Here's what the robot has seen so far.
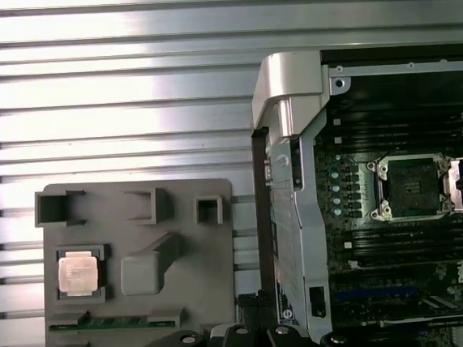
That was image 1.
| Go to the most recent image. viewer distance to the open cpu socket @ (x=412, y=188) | 362mm |
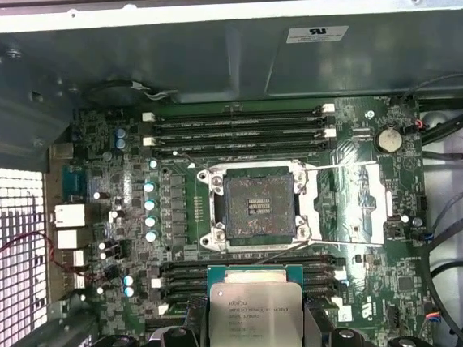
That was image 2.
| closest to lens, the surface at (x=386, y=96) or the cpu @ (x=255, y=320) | the cpu @ (x=255, y=320) |
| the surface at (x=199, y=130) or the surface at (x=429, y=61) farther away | the surface at (x=199, y=130) |
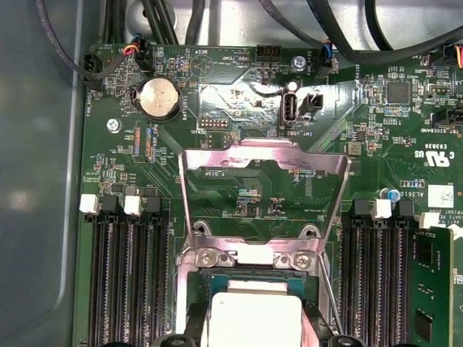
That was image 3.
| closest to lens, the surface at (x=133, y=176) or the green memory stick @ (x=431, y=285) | the green memory stick @ (x=431, y=285) |
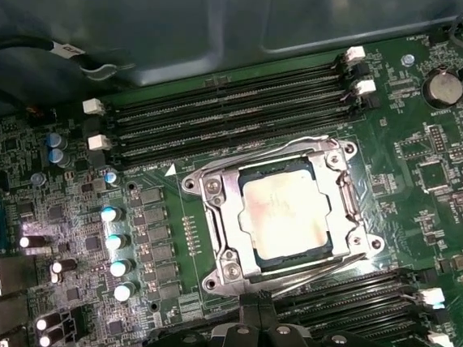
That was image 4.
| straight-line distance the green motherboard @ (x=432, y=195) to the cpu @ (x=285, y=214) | 89mm |
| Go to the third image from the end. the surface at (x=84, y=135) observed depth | 281mm |
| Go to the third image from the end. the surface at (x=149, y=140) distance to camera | 260mm |
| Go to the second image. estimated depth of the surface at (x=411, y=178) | 273mm |
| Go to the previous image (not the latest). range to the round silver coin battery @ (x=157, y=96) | 163mm |
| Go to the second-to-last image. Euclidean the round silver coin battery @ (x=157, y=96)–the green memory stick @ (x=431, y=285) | 154mm |
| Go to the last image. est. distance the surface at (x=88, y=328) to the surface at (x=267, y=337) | 108mm |
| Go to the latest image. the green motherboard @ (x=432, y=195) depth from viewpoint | 183mm |
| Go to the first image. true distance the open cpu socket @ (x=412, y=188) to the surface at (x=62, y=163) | 408mm |
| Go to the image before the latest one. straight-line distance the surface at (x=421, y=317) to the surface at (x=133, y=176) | 153mm |
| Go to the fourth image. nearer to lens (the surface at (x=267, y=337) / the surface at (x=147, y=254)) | the surface at (x=267, y=337) |
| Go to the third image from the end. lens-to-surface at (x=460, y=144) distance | 290mm |
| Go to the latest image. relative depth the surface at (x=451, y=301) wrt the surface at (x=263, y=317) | 44mm |
